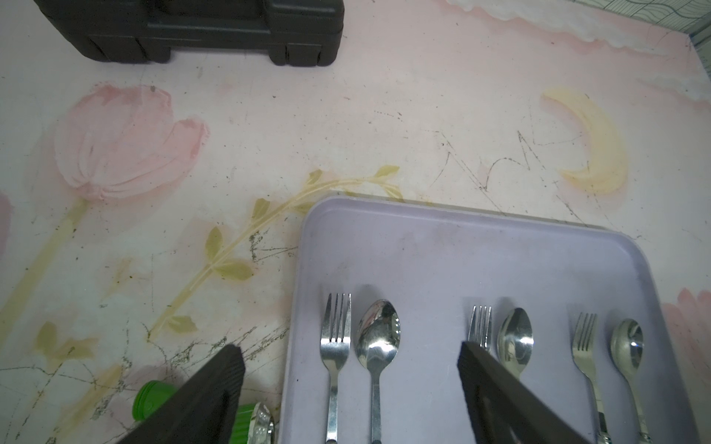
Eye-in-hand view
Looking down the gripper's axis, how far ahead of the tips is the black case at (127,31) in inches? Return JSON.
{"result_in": 7.2}

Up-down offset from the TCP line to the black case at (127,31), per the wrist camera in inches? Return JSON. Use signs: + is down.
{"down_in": -4.8}

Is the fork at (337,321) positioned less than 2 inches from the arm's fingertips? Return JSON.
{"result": false}

